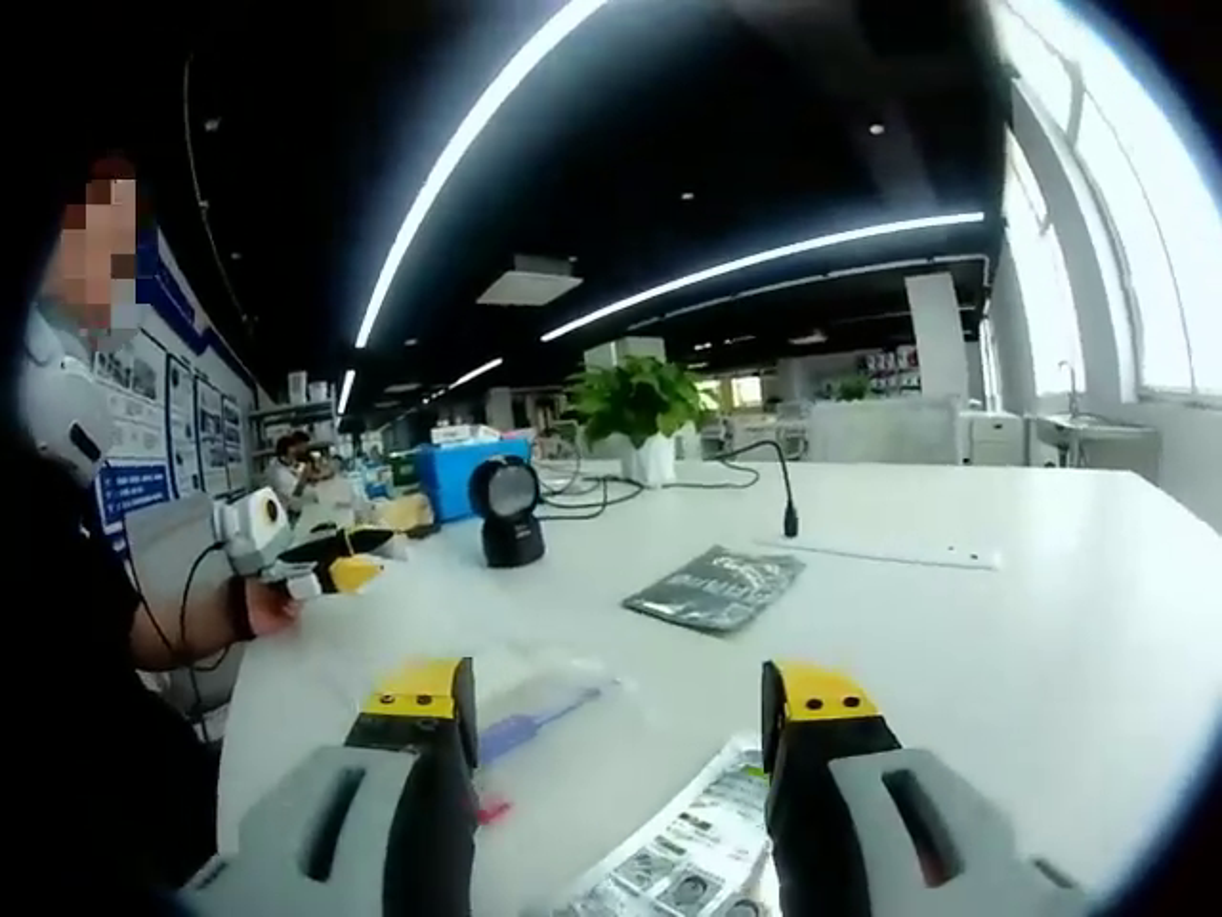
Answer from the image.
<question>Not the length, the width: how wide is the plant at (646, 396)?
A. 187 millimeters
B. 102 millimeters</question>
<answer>A</answer>
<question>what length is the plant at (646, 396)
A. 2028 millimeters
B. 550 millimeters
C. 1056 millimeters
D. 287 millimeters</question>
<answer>D</answer>
